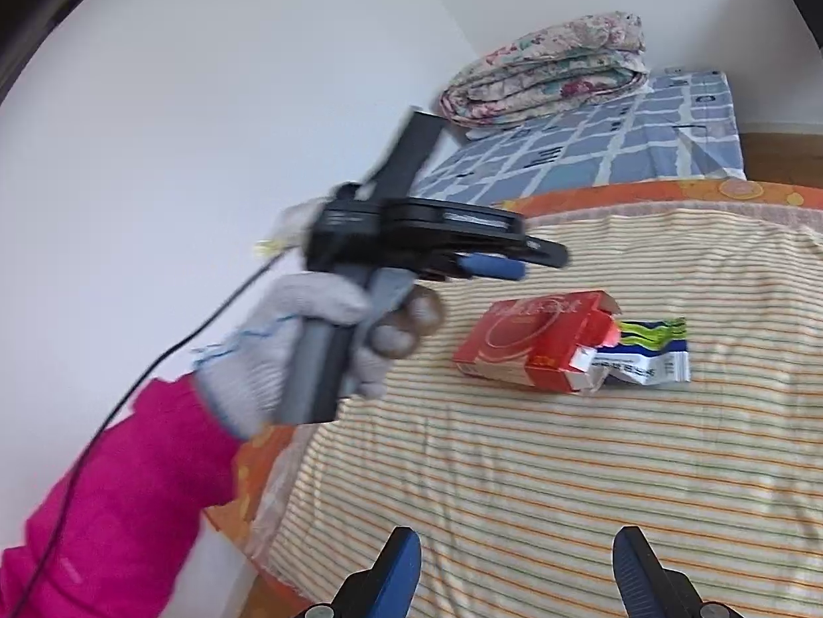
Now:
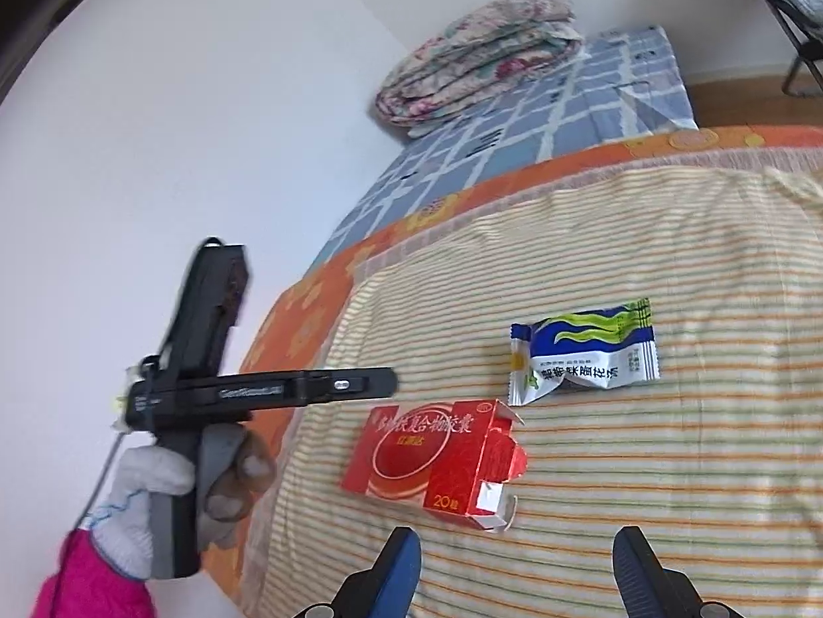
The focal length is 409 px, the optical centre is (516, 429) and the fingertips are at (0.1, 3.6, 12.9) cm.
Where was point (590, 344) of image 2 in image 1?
[633, 348]
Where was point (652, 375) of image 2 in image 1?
[684, 378]
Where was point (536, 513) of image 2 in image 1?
[569, 483]
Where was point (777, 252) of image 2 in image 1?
[799, 299]
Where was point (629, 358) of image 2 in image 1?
[665, 363]
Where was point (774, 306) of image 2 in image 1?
[791, 342]
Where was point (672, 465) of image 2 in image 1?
[690, 457]
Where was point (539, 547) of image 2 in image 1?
[567, 512]
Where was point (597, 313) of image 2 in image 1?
[640, 324]
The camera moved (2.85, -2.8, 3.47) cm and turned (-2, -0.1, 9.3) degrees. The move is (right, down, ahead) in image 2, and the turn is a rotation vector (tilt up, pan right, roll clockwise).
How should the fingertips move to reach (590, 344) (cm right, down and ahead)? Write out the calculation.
In image 1: (633, 348)
Lens distortion: too large to triangulate
Estimated depth ≈ 25.1 cm
Right of the camera = (x − centre x) × depth ÷ focal length = (590 − 516) × 25.1 ÷ 409 = 4.5 cm
Down from the camera = (y − centre y) × depth ÷ focal length = (344 − 429) × 25.1 ÷ 409 = -5.2 cm
From the fingertips = (right, down, depth) − fingertips = (4.5, -5.2, 25.1) − (0.1, 3.6, 12.9) = (4.4, -8.8, 12.2) cm
Between the fingers? no
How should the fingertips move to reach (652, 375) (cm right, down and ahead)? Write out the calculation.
In image 1: (684, 378)
Lens distortion: too large to triangulate
Estimated depth ≈ 22.5 cm
Right of the camera ≈ 7.8 cm
Down from the camera ≈ -3.1 cm
From the fingertips = (right, down, depth) − fingertips = (7.8, -3.1, 22.5) − (0.1, 3.6, 12.9) = (7.7, -6.7, 9.6) cm
Between the fingers? no
